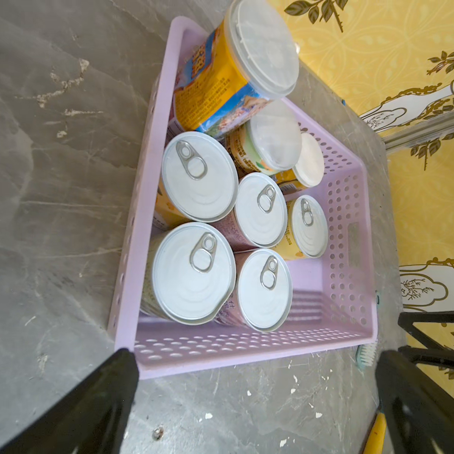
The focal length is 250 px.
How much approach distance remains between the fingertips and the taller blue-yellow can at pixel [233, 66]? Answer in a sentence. I'd say 5.2 inches.
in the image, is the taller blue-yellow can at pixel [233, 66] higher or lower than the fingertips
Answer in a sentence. The taller blue-yellow can at pixel [233, 66] is higher in the image.
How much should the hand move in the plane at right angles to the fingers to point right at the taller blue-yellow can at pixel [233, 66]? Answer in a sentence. Move the gripper 0.5 inches to the left and 3.8 inches up.
